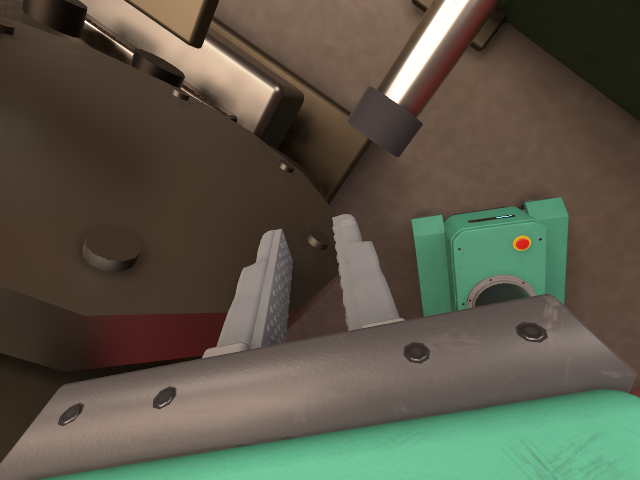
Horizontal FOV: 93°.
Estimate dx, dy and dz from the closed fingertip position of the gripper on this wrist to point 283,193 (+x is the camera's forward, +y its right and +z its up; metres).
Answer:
(0.206, -0.039, 0.054)

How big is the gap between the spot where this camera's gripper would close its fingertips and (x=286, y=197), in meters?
0.210

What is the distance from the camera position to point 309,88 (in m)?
0.901

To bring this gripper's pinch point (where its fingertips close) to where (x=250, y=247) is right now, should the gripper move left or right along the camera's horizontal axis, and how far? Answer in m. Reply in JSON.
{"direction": "left", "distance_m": 0.049}

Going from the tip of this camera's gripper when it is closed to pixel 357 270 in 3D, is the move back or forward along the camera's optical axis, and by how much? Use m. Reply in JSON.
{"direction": "back", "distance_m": 0.049}

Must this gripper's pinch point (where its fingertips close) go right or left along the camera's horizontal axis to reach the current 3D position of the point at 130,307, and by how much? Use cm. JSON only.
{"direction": "left", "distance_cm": 8.2}

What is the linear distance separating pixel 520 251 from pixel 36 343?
3.434 ft

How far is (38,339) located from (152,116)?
0.265 m

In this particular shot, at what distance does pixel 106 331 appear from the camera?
0.136 meters

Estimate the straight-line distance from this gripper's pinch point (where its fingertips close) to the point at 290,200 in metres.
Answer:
0.208

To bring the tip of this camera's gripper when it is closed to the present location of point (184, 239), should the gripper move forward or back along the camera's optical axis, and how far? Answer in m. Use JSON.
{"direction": "forward", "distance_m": 0.044}

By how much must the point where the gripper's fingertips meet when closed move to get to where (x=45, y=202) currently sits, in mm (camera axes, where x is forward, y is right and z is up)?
(6, -139, 19)

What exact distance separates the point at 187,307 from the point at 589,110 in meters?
1.271

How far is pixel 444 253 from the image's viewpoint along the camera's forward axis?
41.45 inches

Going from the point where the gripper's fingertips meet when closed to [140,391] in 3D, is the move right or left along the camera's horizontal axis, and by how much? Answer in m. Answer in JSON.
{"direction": "left", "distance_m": 0.034}

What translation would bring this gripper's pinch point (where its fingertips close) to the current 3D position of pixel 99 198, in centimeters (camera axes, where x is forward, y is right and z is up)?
(3.0, -12.8, 2.5)

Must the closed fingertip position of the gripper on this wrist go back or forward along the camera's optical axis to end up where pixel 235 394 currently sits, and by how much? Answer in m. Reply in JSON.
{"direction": "back", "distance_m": 0.095}

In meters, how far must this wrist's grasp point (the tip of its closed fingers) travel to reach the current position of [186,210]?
0.119

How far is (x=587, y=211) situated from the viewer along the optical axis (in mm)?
1043

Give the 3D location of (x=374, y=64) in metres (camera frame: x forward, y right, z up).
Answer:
(1.002, 0.179, 0.576)
